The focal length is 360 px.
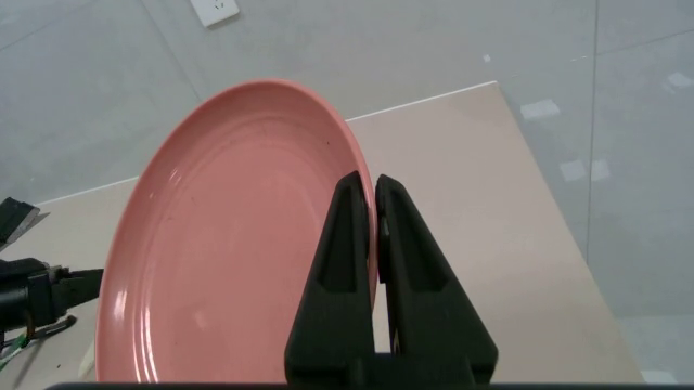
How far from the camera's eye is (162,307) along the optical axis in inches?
6.69

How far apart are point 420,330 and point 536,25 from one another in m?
0.686

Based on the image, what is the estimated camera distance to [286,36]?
2.154 feet

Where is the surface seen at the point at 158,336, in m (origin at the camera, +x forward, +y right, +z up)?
(0.165, -0.085, -0.065)

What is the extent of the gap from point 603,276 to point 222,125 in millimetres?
1112

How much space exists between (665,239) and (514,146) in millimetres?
672

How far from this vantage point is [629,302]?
0.984m

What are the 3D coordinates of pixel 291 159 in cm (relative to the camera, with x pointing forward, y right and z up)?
(15.3, -2.2, 1.6)

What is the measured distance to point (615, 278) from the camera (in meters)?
0.941

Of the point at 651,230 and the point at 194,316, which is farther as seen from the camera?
the point at 651,230

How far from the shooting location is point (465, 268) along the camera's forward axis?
34.8cm

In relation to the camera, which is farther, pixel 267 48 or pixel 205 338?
pixel 267 48

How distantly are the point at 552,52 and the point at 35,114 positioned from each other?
1.128 m

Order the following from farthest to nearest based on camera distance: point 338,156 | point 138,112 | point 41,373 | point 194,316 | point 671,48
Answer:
point 138,112
point 671,48
point 41,373
point 194,316
point 338,156

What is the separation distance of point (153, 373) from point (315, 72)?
62.9 cm

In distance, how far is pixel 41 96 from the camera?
31.79 inches

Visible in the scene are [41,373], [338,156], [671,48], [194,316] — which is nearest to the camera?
[338,156]

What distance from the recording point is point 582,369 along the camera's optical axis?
242 millimetres

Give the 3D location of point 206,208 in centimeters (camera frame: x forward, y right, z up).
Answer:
(17.4, -6.7, -0.6)

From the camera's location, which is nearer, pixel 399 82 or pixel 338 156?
pixel 338 156

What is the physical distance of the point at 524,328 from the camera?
27.9cm

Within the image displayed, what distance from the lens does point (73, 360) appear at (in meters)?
0.450

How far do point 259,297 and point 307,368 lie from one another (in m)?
0.092
